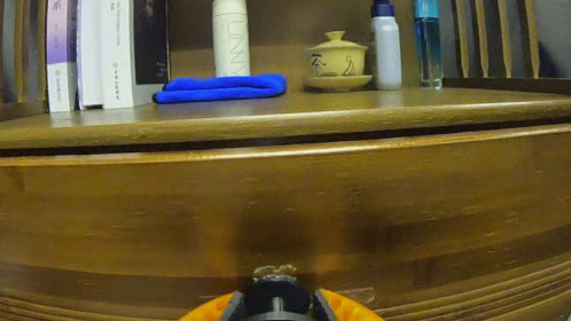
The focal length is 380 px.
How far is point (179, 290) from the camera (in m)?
0.153
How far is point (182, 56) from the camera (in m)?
0.533
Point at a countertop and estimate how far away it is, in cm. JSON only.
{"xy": [267, 118], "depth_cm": 19.7}
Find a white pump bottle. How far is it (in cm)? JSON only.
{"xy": [231, 22], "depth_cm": 42.6}
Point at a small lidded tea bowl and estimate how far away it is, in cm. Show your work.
Position in the image: (336, 61)
Edges: (309, 61), (365, 61)
Apparent span = 365 - 309 = 56 px
Actual span ≈ 6.8 cm
Depth = focal length · actual span / apparent span = 380 · 6.8 / 56 = 46.1 cm
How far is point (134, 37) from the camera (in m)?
0.376
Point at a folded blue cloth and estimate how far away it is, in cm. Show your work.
Position in the image: (223, 87)
Edges: (157, 92), (287, 84)
Apparent span = √((287 - 157)² + (92 - 84)²) = 130 px
Actual span ≈ 14.4 cm
Depth = focal length · actual span / apparent span = 380 · 14.4 / 130 = 42.1 cm
